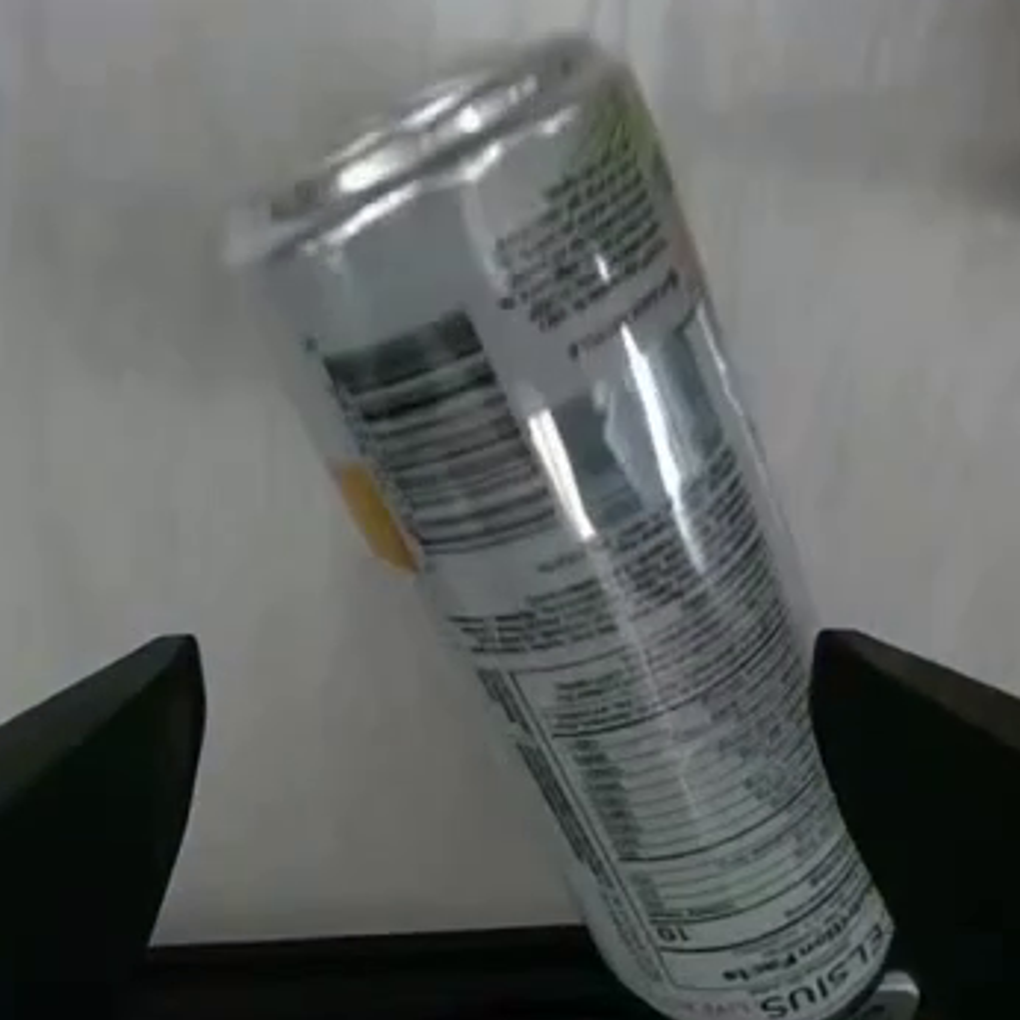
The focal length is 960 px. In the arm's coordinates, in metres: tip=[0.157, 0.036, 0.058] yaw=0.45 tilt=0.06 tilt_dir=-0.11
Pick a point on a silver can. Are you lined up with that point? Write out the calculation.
Silver can: pixel (552, 552)
Where the gripper would land: (501, 596)
Error right in the image ≈ 0.006 m
Error up in the image ≈ 0.007 m
Image right, in the arm's axes = (cos(yaw), sin(yaw)) = (cos(0.45), sin(0.45)) = (0.900, 0.435)
Image up, in the arm's axes = (-sin(yaw), cos(yaw)) = (-0.435, 0.900)
Move = error right · image right + error up · image up = 0.006 · (0.900, 0.435) + 0.007 · (-0.435, 0.900) = (0.002, 0.009) m
New position = tip + move = (0.157, 0.036) + (0.002, 0.009) = (0.159, 0.045) m
Distance to move = √(0.002² + 0.009²) = 0.009 m
Lined up (within 0.02 m)? 0.009 < 0.02, so yes
